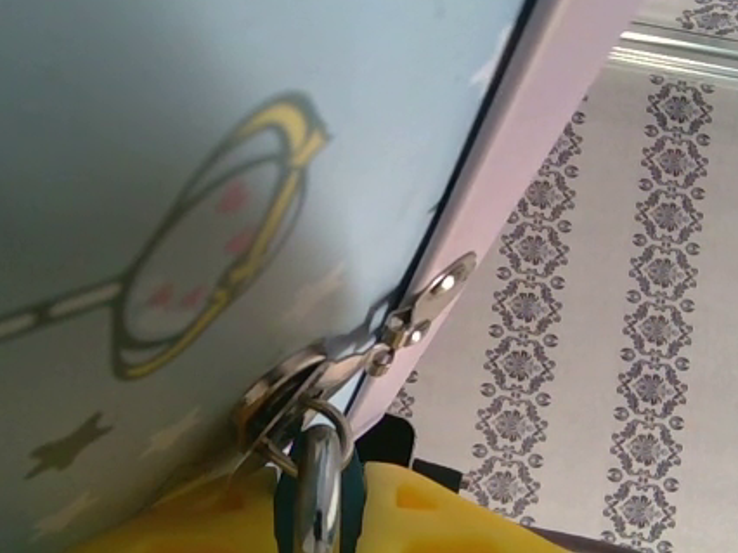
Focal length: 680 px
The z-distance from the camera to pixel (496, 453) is 0.69 metres.
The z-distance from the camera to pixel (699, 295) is 0.73 metres.
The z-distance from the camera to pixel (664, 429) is 0.71 metres.
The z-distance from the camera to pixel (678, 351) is 0.72 metres.
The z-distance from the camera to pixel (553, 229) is 0.72 metres.
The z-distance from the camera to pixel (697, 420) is 0.71 metres.
